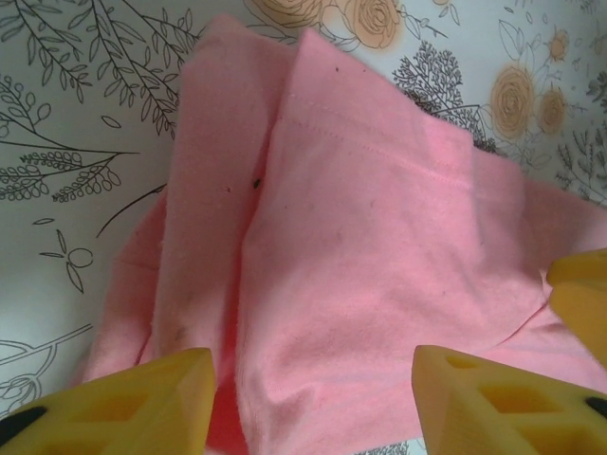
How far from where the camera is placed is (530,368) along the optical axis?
223 millimetres

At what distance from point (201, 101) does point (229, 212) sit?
29 mm

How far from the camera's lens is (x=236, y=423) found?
0.11m

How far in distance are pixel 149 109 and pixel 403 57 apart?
4.45 inches

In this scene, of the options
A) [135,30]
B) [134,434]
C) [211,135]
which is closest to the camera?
[134,434]

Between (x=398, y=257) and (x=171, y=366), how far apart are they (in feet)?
0.31

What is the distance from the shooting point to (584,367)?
0.26 m

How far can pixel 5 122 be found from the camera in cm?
10.3

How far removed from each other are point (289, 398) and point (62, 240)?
0.289 feet

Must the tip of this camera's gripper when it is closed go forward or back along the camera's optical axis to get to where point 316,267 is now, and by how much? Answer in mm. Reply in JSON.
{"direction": "forward", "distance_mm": 26}

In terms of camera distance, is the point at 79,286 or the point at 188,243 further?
the point at 79,286

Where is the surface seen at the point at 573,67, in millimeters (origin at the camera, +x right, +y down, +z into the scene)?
(170, -102, 233)

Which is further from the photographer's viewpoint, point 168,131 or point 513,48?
point 513,48

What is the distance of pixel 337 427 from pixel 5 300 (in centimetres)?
14.1

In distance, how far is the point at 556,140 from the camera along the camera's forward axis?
0.24 m

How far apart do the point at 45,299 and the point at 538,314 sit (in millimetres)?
230

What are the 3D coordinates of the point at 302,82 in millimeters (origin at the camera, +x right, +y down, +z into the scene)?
(-1, -39, 99)

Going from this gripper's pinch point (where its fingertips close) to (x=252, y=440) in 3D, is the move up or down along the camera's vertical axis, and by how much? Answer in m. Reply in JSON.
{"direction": "down", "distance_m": 0.030}

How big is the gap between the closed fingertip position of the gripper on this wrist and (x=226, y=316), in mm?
28

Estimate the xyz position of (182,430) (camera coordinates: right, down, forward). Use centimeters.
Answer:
(-2.5, 4.1, 7.3)

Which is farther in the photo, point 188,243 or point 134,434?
point 188,243

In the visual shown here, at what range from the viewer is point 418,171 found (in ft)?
0.47

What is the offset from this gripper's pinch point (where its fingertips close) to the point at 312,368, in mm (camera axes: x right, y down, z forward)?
(0, 13, 29)

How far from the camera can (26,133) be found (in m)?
0.10

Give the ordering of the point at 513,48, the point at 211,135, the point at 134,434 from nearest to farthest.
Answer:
the point at 134,434 → the point at 211,135 → the point at 513,48

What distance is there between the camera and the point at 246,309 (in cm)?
10.4

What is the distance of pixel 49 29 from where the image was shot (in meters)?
0.10
